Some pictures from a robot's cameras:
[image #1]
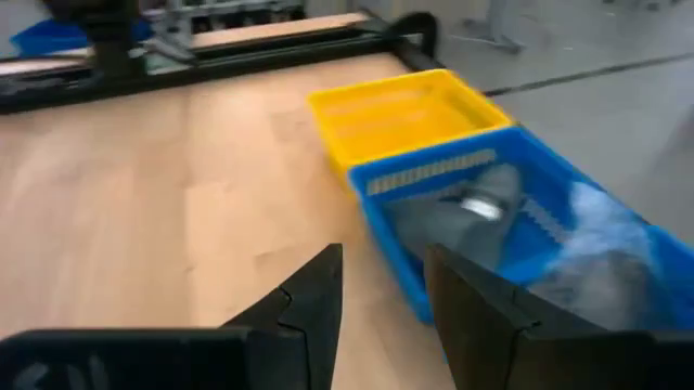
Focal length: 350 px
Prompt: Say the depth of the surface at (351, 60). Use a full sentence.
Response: The distance from the camera to the surface at (351, 60) is 50.8 centimeters.

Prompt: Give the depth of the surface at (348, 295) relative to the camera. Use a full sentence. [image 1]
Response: In camera coordinates, the surface at (348, 295) has a depth of 24.3 centimeters.

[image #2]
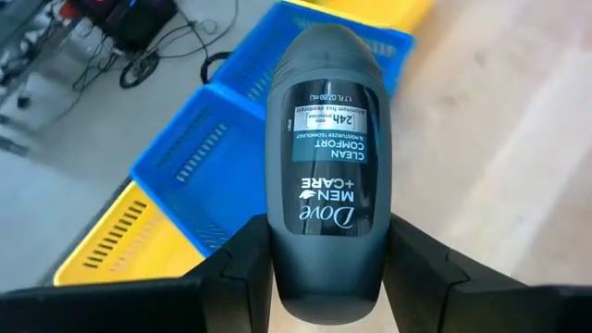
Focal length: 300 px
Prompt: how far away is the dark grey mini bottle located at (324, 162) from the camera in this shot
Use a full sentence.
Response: From the viewpoint of this photo, the dark grey mini bottle located at (324, 162) is 8.7 centimeters away.

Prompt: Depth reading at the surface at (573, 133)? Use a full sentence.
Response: As far as I can tell, the surface at (573, 133) is 21.4 centimeters from the camera.

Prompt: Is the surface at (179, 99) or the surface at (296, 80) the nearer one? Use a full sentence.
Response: Between the surface at (179, 99) and the surface at (296, 80), the one more in the foreground is the surface at (296, 80).

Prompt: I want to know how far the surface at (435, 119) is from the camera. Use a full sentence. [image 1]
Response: As far as I can tell, the surface at (435, 119) is 37.6 centimeters from the camera.

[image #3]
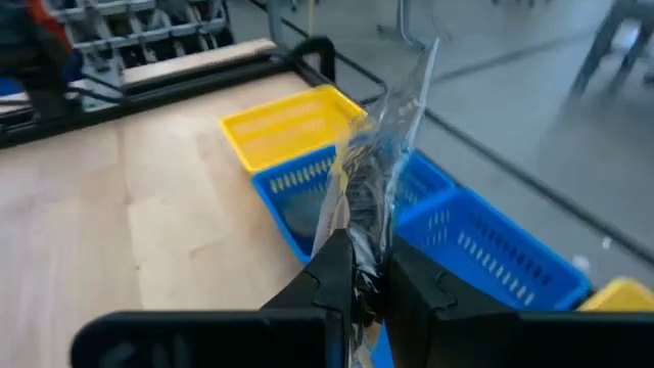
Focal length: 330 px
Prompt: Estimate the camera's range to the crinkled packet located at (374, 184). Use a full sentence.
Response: The crinkled packet located at (374, 184) appears at a camera distance of 10.2 centimeters.

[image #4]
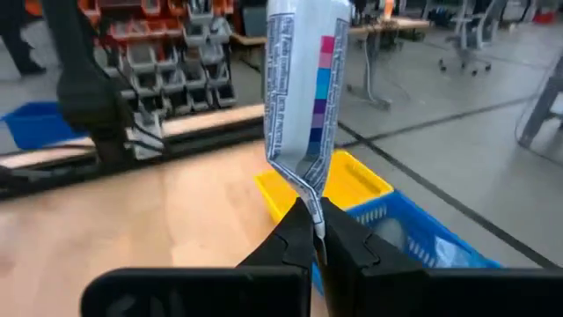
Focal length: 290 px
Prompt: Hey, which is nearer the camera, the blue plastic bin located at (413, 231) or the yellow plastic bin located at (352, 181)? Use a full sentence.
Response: Between the blue plastic bin located at (413, 231) and the yellow plastic bin located at (352, 181), the lens is nearest to the blue plastic bin.

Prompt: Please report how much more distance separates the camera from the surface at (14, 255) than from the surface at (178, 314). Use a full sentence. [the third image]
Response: From the camera, the surface at (14, 255) is more distant than the surface at (178, 314) by 28.5 centimeters.

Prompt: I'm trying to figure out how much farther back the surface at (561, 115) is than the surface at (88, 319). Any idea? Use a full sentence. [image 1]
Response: The surface at (561, 115) is farther from the camera than the surface at (88, 319) by 174.2 centimeters.

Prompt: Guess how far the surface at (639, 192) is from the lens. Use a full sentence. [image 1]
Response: The estimated depth of the surface at (639, 192) from the camera is 152.1 centimeters.

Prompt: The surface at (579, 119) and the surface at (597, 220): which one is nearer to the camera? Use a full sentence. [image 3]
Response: Of the surface at (579, 119) and the surface at (597, 220), nearest the camera position is the surface at (597, 220).

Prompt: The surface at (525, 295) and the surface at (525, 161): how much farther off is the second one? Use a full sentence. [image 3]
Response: The depth offset of the surface at (525, 161) relative to the surface at (525, 295) is 144.8 centimeters.

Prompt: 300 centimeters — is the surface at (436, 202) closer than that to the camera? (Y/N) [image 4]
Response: Y

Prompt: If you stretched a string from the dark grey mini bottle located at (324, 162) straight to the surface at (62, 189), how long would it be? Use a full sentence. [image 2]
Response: Measured in 3D, the distance from the dark grey mini bottle located at (324, 162) to the surface at (62, 189) is 223.4 centimeters.

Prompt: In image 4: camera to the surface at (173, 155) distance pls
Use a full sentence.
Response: In camera coordinates, the surface at (173, 155) has a depth of 51.5 centimeters.

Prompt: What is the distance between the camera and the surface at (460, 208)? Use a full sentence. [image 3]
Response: The z-distance from the camera to the surface at (460, 208) is 28.8 centimeters.

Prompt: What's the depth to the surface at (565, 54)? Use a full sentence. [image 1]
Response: The camera sees the surface at (565, 54) at a depth of 254.2 centimeters.

